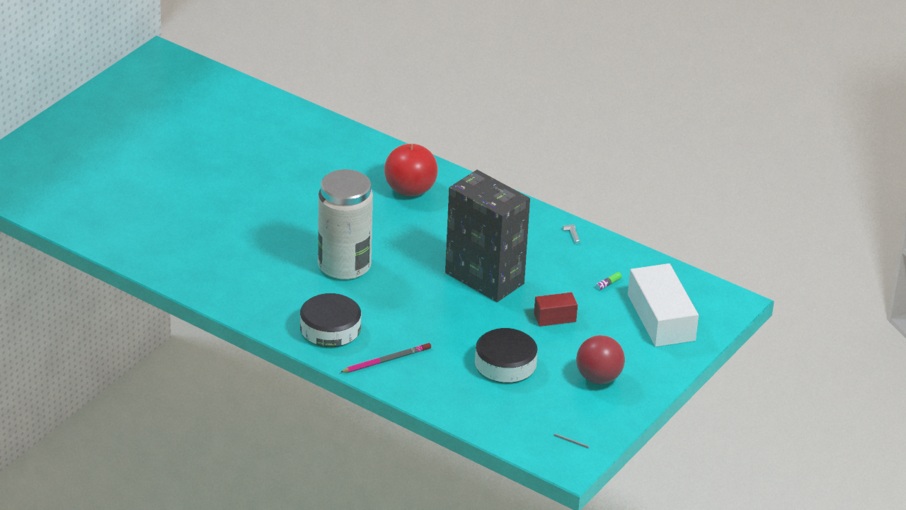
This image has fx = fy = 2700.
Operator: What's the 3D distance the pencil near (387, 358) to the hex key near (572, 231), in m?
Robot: Roughly 0.40 meters.
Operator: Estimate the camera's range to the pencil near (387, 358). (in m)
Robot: Approximately 3.72 meters.
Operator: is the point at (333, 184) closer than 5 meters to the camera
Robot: yes
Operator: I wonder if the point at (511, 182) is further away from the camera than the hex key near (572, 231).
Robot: yes
